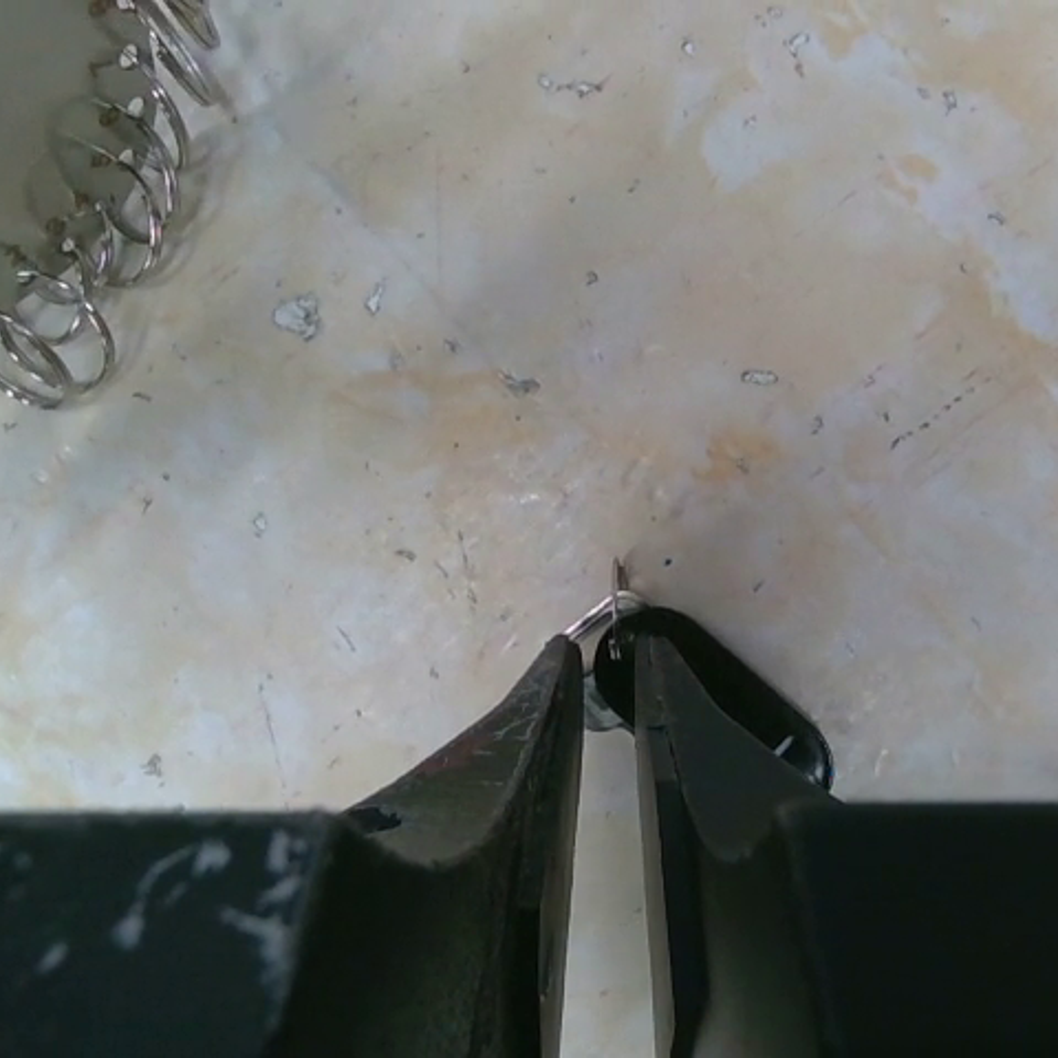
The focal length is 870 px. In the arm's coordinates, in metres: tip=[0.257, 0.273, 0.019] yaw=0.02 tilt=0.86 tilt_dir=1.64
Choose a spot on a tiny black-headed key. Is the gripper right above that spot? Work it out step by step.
Tiny black-headed key: pixel (613, 620)
Going straight down, the gripper lands at: (615, 648)
Offset right in the image ≈ -0.001 m
Offset up in the image ≈ 0.005 m
Image right, in the arm's axes = (cos(yaw), sin(yaw)) = (cos(0.02), sin(0.02)) = (1.000, 0.020)
Image up, in the arm's axes = (-sin(yaw), cos(yaw)) = (-0.020, 1.000)
Move = offset right × image right + offset up × image up = -0.001 × (1.000, 0.020) + 0.005 × (-0.020, 1.000) = (-0.001, 0.005) m
Target = tip + move = (0.257, 0.273) + (-0.001, 0.005) = (0.256, 0.278) m
Distance to move = √((-0.001)² + 0.005²) = 0.005 m
Lined up (within 0.02 m)? 0.005 < 0.02, so yes
